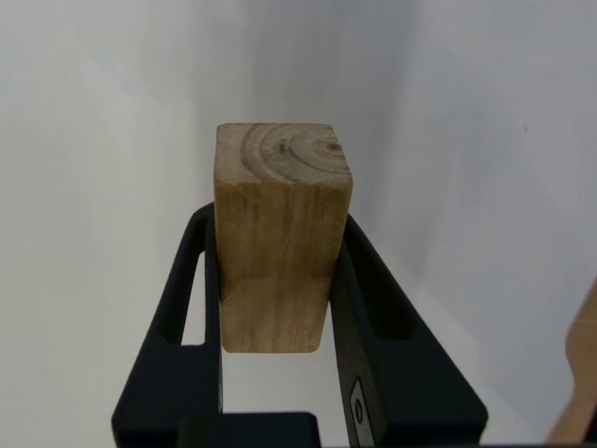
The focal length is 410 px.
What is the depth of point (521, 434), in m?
0.278
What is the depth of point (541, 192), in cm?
18.8
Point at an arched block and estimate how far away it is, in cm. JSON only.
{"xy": [281, 235], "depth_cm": 9.4}
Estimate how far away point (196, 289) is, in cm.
21.6
